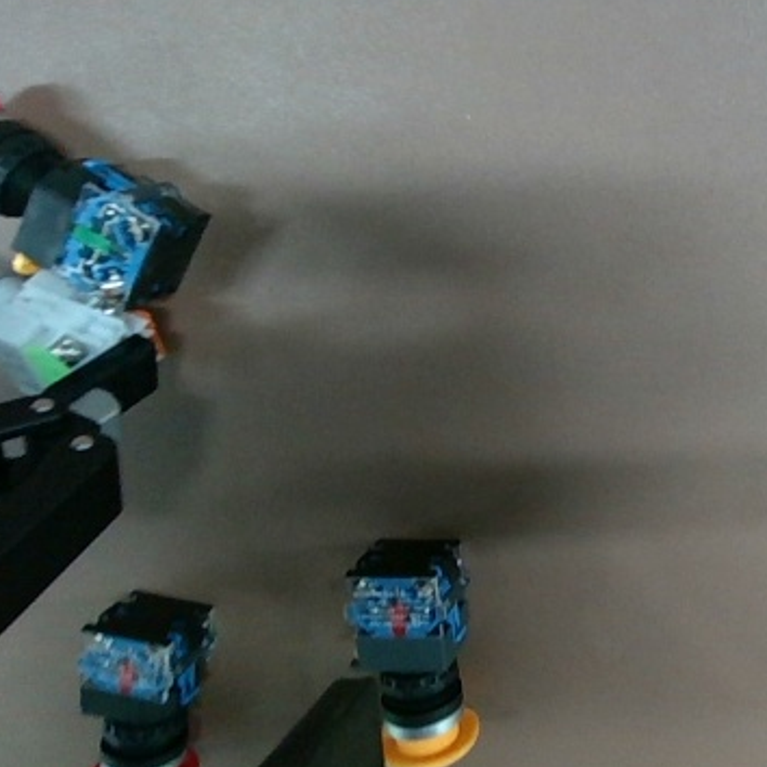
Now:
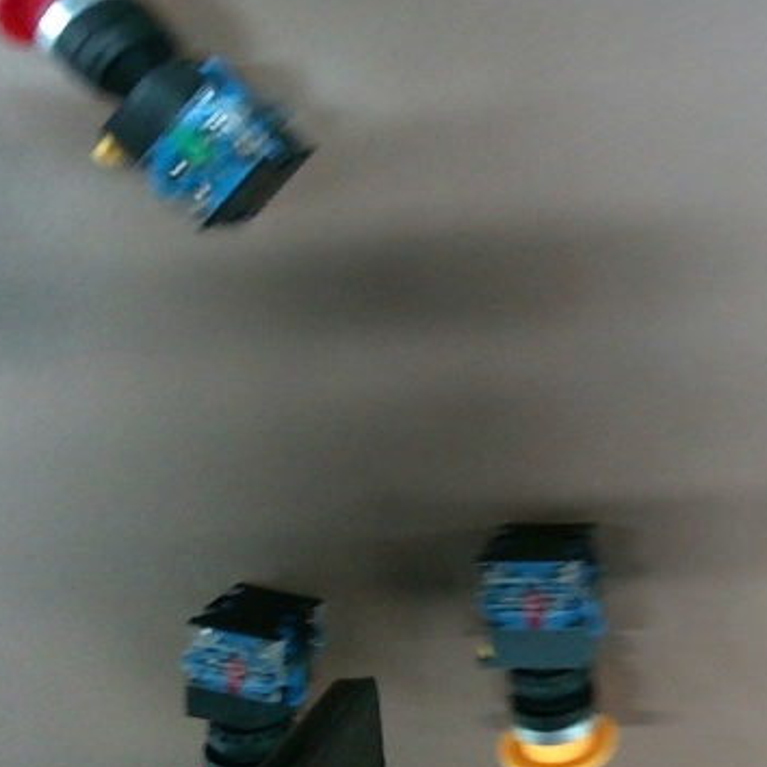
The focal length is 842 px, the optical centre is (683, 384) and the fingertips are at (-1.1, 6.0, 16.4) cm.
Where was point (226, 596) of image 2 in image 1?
[120, 604]
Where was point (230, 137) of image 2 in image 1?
[125, 221]
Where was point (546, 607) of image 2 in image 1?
[410, 617]
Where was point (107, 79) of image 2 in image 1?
[4, 200]
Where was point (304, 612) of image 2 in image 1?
[197, 617]
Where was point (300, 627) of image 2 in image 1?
[191, 631]
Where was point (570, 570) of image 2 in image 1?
[430, 585]
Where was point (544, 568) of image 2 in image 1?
[407, 584]
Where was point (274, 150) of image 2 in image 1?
[167, 223]
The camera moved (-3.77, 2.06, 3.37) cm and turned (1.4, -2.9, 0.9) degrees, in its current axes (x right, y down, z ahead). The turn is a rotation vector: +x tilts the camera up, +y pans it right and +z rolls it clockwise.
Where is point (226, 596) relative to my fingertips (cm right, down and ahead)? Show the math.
In image 1: (120, 604)
Lens distortion: too large to triangulate
Estimated depth ≈ 29.6 cm
Right of the camera = (x - centre x) · depth / focal length = (226 - 683) · 29.6 / 842 = -16.1 cm
Down from the camera = (y - centre y) · depth / focal length = (596 - 384) · 29.6 / 842 = 7.5 cm
Offset = (right, down, depth) - fingertips = (-16.1, 7.5, 29.6) - (-1.1, 6.0, 16.4) = (-15.0, 1.5, 13.2) cm
Between the fingers? no
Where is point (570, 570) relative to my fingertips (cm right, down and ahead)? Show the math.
In image 1: (430, 585)
Lens distortion: small
With the camera's turn undone = (430, 585) rotated by (-1.4, 2.9, -0.9) degrees = (478, 608)
Disparity in x = 478 - 570 = -92 px
Pixels from centre = 478 - 683 = -205 px
Depth = (focal length · move right - pixels from centre · move ahead) / disparity = (842 · (-3.77) - (-205) · 3.37) / (-92) = (-3174.34 - (-690.85)) / (-92) = -2483.49 / (-92) = 27.0 cm
Right of the camera = (x - centre x) · depth / focal length = (570 - 683) · 27.0 / 842 = -3.6 cm
Down from the camera = (y - centre y) · depth / focal length = (570 - 384) · 27.0 / 842 = 6.0 cm
Offset = (right, down, depth) - fingertips = (-3.6, 6.0, 27.0) - (-1.1, 6.0, 16.4) = (-2.5, 0.0, 10.6) cm
Between the fingers? no
